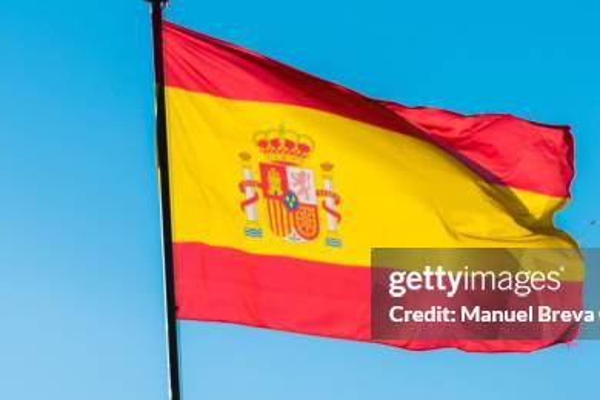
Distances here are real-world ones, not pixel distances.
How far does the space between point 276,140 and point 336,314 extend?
8.15 feet

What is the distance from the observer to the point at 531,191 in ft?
59.3

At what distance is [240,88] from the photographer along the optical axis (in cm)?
1584

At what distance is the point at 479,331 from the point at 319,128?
12.3 feet

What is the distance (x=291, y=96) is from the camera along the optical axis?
1616 cm

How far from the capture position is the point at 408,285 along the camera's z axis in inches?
660

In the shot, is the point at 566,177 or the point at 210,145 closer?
the point at 210,145

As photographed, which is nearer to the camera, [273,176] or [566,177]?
[273,176]

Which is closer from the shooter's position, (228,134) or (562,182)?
(228,134)

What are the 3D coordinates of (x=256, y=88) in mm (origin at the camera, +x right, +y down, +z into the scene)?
(-582, -1481, 15927)

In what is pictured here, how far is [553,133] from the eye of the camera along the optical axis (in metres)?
18.3

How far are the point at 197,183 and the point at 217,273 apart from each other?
1.17 metres

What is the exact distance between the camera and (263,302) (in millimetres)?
15594

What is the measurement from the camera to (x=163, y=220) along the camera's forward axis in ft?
45.9

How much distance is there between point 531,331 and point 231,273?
474cm

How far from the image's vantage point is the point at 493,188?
1769 centimetres

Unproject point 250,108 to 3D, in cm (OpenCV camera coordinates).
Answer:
(-66, -121, 1583)

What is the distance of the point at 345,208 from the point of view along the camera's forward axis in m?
16.3

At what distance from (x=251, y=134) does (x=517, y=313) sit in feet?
16.0

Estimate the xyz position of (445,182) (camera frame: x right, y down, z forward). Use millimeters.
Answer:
(2113, -257, 17477)

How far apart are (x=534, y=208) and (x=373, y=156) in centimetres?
300
